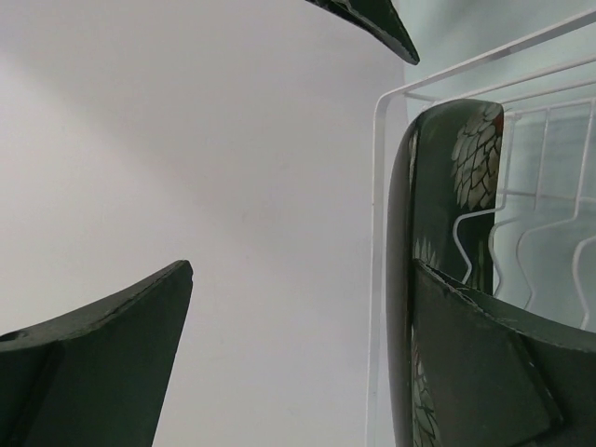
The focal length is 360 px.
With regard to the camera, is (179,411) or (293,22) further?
(293,22)

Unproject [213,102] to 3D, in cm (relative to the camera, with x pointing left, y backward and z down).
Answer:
(10.7, -43.0, -13.4)

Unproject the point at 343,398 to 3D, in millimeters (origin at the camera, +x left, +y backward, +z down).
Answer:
(-48, -422, 220)

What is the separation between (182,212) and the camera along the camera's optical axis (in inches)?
16.00

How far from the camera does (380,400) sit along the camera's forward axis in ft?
1.41

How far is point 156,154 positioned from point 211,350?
0.23 m

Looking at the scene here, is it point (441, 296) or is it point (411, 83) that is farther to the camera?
point (411, 83)

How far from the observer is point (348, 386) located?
425mm

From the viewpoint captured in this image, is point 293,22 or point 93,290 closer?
point 93,290

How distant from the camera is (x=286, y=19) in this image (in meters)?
0.47

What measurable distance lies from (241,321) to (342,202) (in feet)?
0.62

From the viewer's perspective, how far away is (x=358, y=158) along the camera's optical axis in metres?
0.46

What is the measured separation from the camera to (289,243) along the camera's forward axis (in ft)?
1.41

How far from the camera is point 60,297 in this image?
1.205 feet

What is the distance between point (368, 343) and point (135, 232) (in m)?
0.30

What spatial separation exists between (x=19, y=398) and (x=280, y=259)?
0.37 m

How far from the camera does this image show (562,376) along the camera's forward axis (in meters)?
0.06
